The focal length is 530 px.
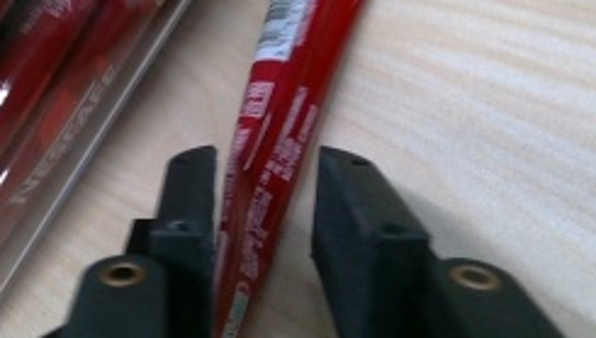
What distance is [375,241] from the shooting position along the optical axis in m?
0.074

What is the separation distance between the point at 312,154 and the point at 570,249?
0.186 feet

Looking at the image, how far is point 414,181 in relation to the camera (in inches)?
4.95

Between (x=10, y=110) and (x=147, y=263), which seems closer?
(x=147, y=263)

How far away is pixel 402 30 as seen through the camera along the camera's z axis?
0.141m

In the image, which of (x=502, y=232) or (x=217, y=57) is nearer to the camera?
(x=502, y=232)

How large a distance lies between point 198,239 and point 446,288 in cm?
3.2

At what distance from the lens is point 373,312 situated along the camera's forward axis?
0.078 meters

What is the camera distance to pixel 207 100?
13.9cm

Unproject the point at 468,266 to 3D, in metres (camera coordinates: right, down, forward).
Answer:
(0.022, 0.013, 0.076)

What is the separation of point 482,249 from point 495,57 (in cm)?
4.8

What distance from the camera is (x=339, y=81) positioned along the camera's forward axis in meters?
0.137

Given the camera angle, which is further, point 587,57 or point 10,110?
point 587,57

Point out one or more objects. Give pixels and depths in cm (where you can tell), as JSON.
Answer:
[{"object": "red coffee stick", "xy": [280, 115], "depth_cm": 12.9}, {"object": "clear tray", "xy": [1, 212]}]

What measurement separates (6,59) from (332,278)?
7.1 cm

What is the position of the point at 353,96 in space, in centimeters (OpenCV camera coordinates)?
(1.3, -1.8, 13.5)

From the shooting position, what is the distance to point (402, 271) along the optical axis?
76 millimetres

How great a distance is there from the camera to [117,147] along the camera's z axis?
0.446 feet
